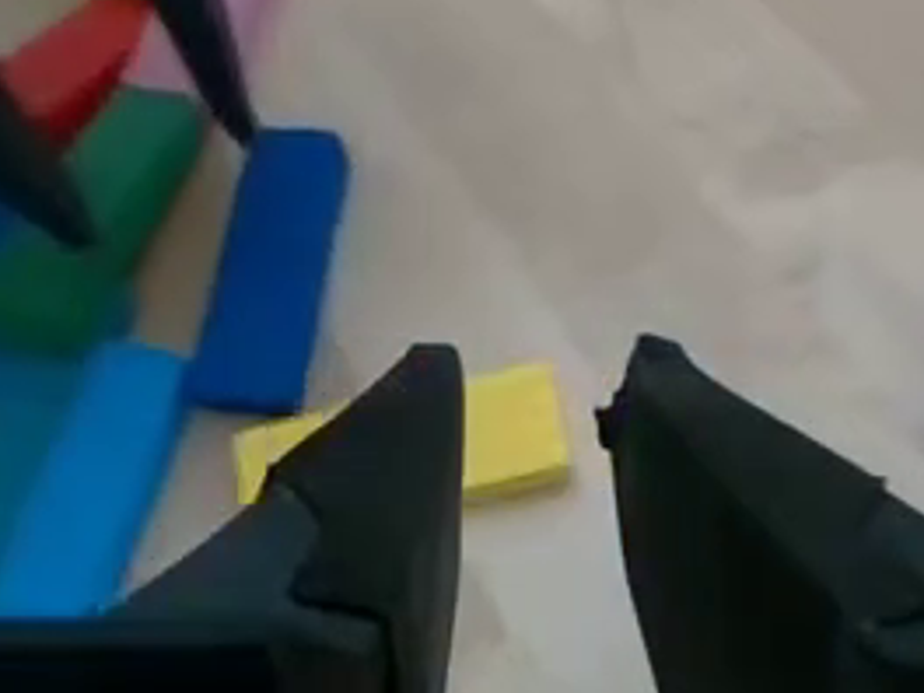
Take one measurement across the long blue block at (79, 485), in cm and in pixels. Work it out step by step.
Actual span ≈ 2.8 cm
Endpoints: (41, 468), (149, 517)
Span in pixels = sqrt((149 - 41)^2 + (517 - 468)^2) = 119 px
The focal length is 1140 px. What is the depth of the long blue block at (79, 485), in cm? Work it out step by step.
Depth = focal length * actual span / span in pixels = 1140 * 2.8 / 119 = 26.8 cm
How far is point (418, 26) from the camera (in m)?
0.315
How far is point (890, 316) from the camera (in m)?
0.253
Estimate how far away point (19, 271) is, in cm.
26.5
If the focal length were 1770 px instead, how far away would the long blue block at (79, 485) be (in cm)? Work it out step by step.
Depth = focal length * actual span / span in pixels = 1770 * 2.8 / 119 = 41.6 cm
